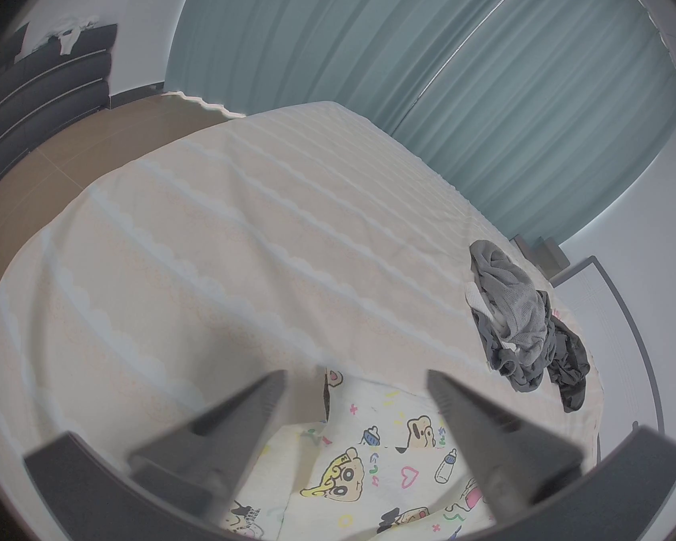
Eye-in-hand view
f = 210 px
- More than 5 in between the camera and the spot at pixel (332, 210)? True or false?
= True
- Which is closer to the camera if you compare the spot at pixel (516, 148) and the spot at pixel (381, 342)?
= spot at pixel (381, 342)
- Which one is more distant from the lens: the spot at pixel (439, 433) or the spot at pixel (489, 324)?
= spot at pixel (489, 324)
